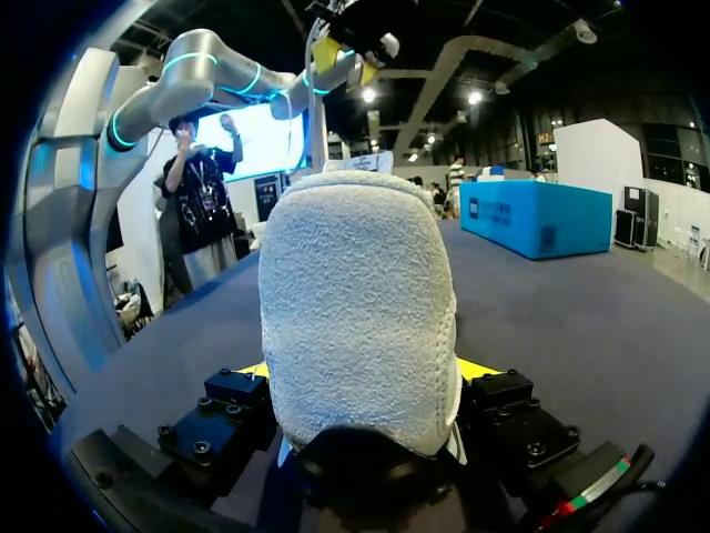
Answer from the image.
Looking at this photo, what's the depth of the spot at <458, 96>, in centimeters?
474 cm
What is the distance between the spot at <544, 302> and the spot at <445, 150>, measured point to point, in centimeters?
723 cm
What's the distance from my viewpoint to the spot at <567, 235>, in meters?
0.33 m
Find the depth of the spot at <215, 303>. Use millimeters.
299 mm
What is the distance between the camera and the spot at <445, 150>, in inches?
239 in
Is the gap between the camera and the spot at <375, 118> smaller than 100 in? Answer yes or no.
No
